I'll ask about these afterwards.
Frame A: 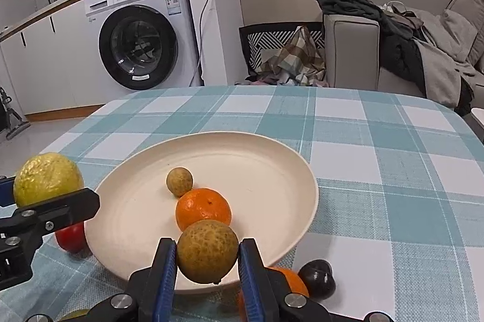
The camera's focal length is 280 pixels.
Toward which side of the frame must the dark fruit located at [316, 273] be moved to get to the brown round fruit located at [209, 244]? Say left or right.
left
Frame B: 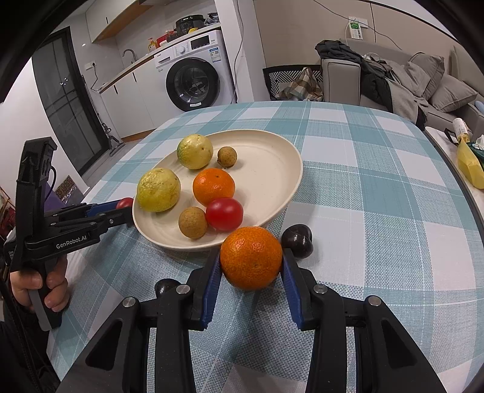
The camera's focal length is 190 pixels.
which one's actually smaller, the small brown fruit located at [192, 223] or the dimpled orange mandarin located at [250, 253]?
small brown fruit
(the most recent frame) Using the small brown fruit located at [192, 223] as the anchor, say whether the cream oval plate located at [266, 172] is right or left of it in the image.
right
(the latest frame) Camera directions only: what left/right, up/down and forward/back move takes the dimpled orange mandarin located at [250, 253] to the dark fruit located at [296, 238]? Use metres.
right by 0.032, up by 0.004 and forward by 0.028
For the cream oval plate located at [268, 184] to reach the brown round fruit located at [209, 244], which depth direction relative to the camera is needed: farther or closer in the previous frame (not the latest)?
closer
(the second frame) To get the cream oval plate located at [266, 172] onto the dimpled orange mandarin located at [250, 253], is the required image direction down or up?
down
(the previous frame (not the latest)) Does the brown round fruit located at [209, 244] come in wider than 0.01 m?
Yes.
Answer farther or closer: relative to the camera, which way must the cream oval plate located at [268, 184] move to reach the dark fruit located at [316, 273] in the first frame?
closer
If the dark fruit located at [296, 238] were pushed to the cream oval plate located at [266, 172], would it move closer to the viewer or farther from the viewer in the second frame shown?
farther
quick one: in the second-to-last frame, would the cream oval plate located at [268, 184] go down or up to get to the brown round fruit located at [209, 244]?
down
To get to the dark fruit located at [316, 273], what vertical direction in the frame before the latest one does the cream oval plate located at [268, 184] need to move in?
down
